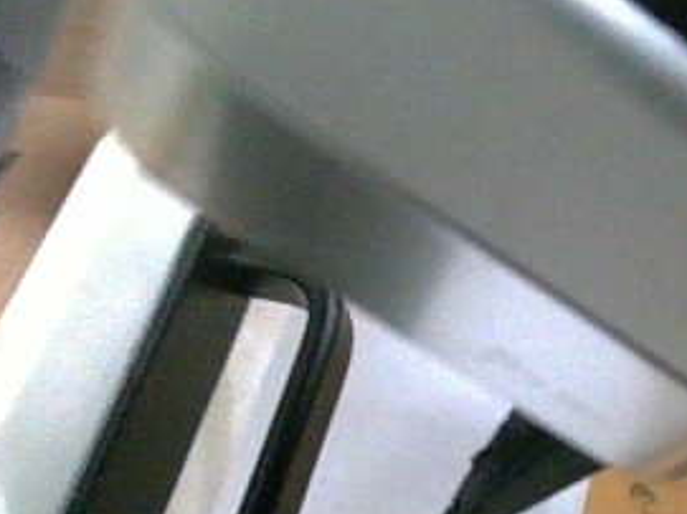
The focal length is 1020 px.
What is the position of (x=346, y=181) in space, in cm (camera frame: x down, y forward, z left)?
(-0.6, 8.4, 0.0)

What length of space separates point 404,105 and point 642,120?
18mm

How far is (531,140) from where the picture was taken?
3.02 inches

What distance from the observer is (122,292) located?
0.19m

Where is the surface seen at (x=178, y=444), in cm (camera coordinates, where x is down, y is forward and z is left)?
(3.7, 20.3, 3.2)

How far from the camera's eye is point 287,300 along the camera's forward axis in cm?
22.5

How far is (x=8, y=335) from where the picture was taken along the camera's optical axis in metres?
0.17

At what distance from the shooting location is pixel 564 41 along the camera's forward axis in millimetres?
72

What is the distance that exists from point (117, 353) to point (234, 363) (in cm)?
4.0

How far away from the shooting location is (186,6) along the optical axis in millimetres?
81

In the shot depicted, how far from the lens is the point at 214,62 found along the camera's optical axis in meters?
0.08

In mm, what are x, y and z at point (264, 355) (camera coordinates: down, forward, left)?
(22, 232, 17)

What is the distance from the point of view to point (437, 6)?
0.240ft

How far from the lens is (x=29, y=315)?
17.1 cm

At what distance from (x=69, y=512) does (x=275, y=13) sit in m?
0.12
